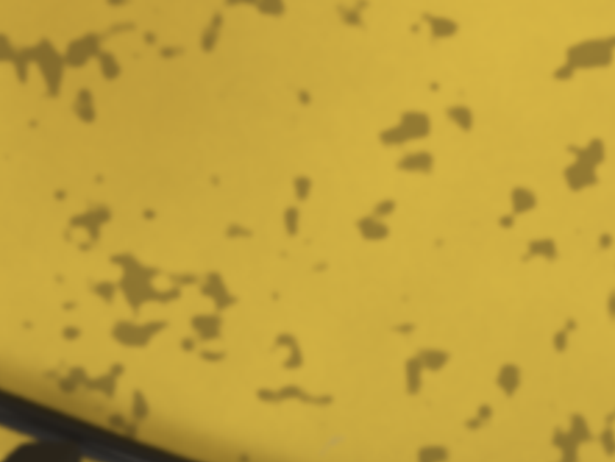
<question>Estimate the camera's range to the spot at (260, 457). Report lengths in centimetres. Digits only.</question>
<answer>19.9</answer>
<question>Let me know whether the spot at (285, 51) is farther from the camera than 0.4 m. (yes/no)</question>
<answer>no</answer>
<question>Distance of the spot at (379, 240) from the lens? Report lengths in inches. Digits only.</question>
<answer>7.4</answer>
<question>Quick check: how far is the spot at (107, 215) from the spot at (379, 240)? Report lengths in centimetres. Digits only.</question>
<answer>2.9</answer>
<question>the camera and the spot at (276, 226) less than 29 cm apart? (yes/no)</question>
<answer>yes</answer>
